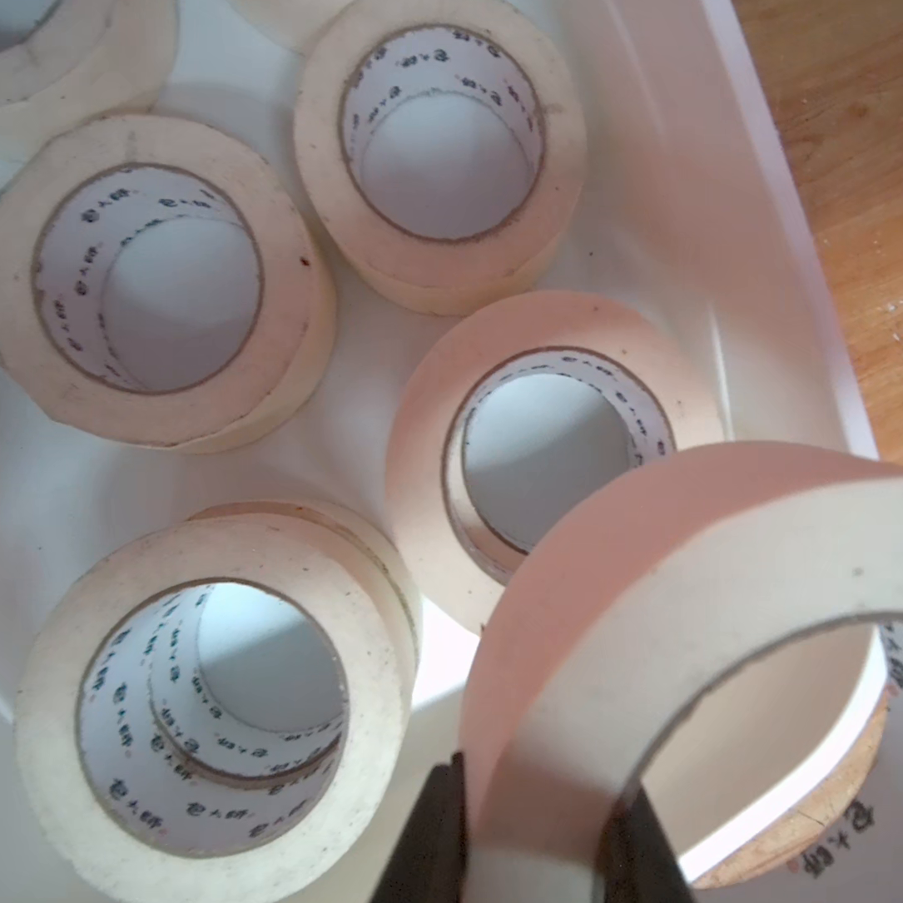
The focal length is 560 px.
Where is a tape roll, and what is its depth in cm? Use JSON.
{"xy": [138, 171], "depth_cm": 20.5}
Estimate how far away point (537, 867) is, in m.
0.075
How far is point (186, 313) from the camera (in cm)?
24.0
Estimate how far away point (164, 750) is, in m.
0.199
